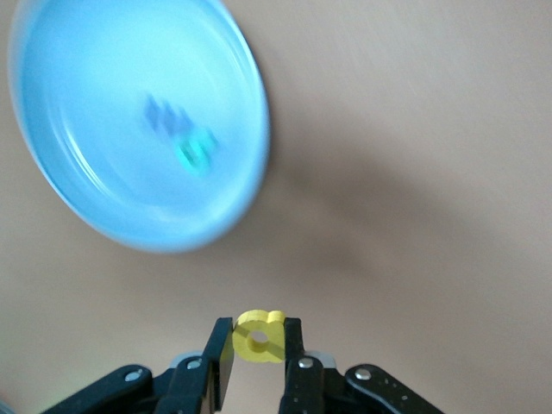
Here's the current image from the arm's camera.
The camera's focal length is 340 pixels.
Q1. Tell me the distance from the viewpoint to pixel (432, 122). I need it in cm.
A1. 21.5 cm

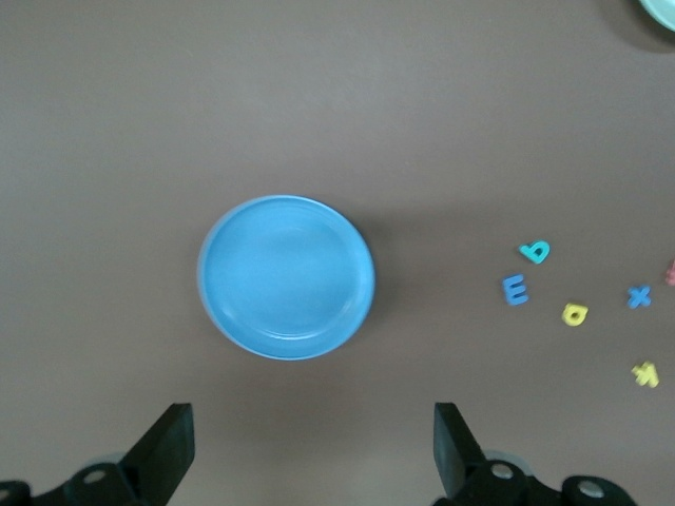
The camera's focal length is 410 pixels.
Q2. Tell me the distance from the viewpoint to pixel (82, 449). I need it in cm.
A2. 55.0 cm

